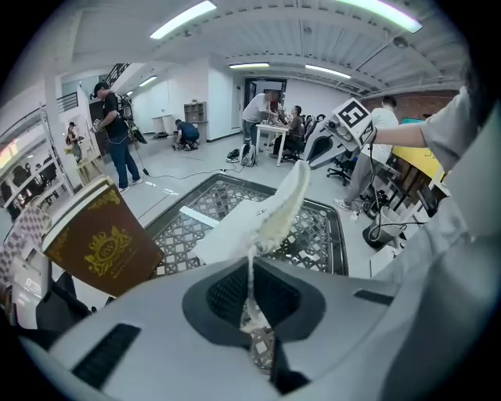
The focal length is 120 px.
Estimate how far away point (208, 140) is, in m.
3.697
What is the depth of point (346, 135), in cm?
19.5
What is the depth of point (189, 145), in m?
2.944
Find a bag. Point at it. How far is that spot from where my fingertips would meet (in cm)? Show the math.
Where the fingertips would meet: at (256, 254), depth ≈ 11.0 cm
Bag: at (247, 152), depth ≈ 219.5 cm
Forward = object depth − fingertip depth = 219.5 − 11.0 = 208.5 cm
Right of the fingertips ≈ -2.1 cm
Down from the fingertips ≈ -98.2 cm
Total distance = √(forward² + right² + down²) = √(208.5² + (-2.1)² + (-98.2)²) = 230.5 cm
